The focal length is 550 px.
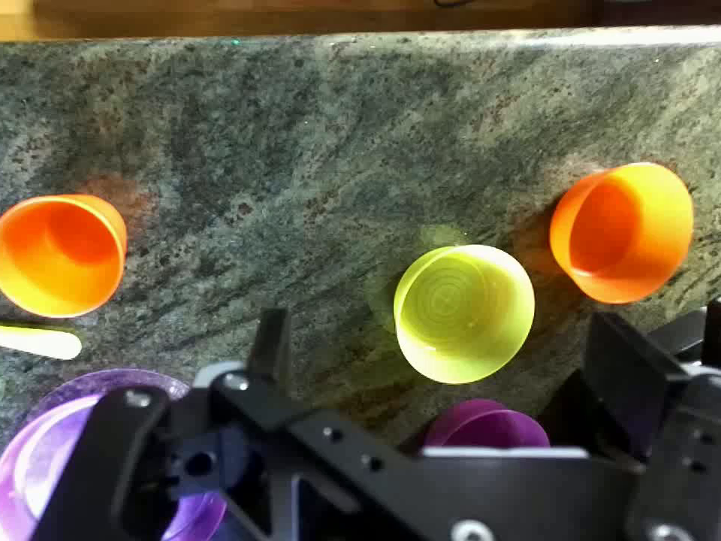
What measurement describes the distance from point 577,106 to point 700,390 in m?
0.417

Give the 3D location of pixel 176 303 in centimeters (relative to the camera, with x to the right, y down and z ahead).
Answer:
(-15.0, 2.7, 44.0)

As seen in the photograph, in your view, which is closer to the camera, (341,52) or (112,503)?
(112,503)

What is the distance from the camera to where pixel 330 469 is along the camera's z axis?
3.27 inches

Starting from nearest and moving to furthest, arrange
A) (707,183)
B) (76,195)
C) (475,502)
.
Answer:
(475,502)
(76,195)
(707,183)

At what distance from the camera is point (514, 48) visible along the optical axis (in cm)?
45.4

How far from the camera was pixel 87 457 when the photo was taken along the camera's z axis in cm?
8.9

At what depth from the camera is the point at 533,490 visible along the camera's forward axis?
3.49 inches

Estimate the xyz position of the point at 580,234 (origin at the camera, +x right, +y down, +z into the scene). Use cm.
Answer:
(20.0, -3.2, 51.4)

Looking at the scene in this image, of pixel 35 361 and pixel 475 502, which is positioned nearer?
pixel 475 502

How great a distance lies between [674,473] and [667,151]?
0.509 meters

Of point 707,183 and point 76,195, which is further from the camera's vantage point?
point 707,183

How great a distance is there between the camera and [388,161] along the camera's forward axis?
1.490 ft

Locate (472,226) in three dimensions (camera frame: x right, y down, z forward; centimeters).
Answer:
(9.8, -3.9, 48.9)

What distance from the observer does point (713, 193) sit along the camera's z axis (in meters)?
0.541

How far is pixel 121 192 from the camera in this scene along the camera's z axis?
0.407 metres

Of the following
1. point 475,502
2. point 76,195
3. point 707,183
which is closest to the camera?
point 475,502

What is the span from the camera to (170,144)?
40.7 cm

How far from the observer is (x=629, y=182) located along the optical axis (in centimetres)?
49.8

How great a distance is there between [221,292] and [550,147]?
0.307 m

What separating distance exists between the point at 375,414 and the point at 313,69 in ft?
1.008

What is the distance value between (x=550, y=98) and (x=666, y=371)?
1.294 feet

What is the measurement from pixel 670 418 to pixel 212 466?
8.8cm
